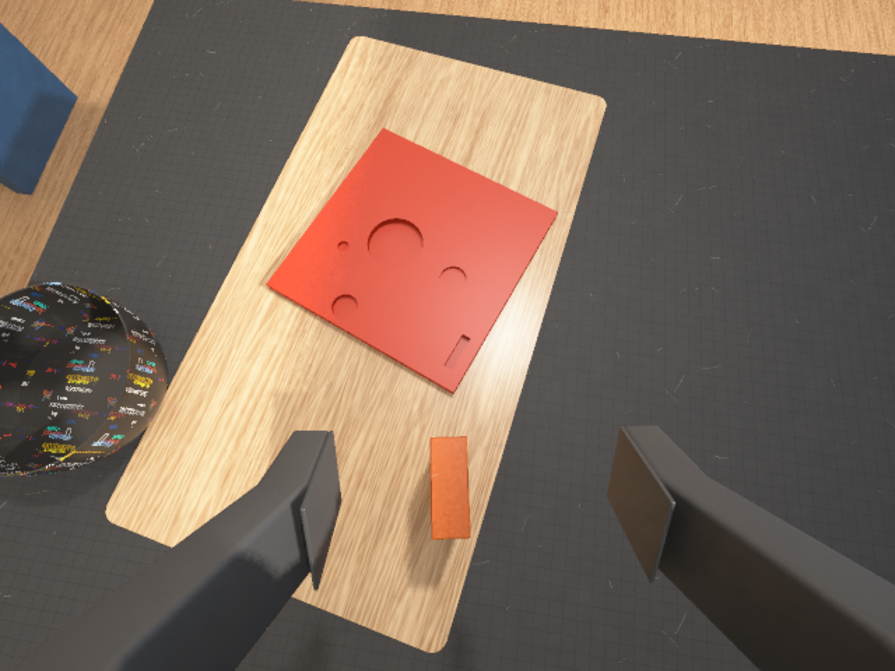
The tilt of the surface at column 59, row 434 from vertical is 90 degrees.
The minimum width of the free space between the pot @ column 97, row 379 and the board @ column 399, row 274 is 4 inches.
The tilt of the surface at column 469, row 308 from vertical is 90 degrees.
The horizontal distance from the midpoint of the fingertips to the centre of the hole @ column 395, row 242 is 8 inches.
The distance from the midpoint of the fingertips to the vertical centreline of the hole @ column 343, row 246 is 9 inches.
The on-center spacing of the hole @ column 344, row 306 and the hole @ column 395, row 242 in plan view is 3 inches.
